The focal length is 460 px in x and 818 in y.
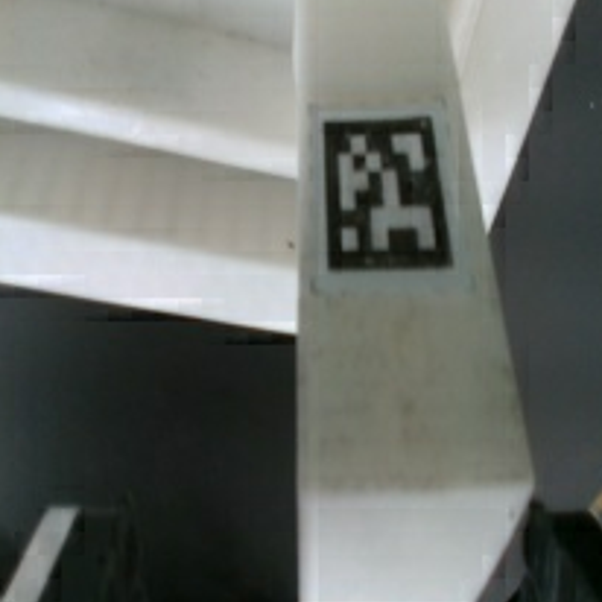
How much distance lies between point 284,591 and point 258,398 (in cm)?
17.1

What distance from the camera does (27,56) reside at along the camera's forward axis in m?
0.131

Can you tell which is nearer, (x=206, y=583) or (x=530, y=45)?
(x=530, y=45)

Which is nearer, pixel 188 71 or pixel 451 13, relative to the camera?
pixel 451 13

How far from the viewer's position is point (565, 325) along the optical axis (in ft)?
0.690

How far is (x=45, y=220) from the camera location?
147 millimetres

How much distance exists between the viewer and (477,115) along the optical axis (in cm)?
12.5

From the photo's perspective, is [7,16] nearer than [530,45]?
No

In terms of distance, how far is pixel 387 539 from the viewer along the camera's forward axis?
0.225ft

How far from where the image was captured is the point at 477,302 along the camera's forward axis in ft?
0.243

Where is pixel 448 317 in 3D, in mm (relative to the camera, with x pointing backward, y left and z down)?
(-73, -23, 1)

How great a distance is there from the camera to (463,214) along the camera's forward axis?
81mm

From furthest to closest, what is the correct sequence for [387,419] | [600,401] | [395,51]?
[600,401] → [395,51] → [387,419]

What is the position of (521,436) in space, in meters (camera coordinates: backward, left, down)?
(-0.066, -0.031, 0.011)

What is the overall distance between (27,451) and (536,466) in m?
0.304

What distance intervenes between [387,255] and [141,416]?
0.698ft

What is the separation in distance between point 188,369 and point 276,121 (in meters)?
0.122

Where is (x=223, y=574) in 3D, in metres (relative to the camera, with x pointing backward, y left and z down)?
(-0.367, 0.061, 0.121)

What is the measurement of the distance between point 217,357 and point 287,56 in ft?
0.360

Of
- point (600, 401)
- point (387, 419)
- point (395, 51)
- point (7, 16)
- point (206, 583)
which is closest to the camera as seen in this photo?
point (387, 419)

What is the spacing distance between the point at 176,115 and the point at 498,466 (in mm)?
102

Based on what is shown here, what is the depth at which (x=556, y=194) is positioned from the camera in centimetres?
17.5

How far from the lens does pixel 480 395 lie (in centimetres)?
6.8
